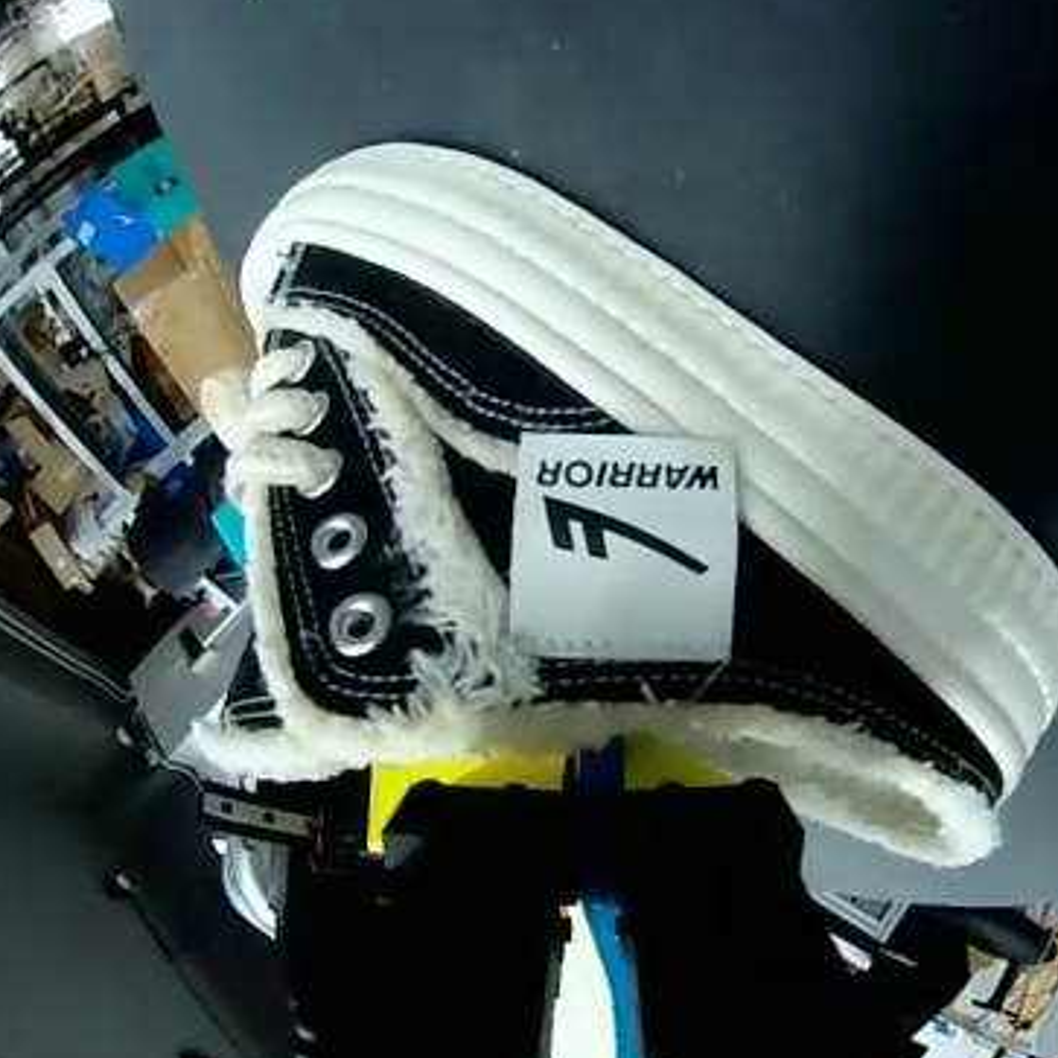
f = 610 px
1. i wonder if the shoe label seen at (625, 520) is wider than 10 mm
Format: JSON
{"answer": true}
2. Give the depth of the shoe label seen at (625, 520) relative to the camera. In mm, please. Roughly is fine. Format: JSON
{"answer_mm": 93}
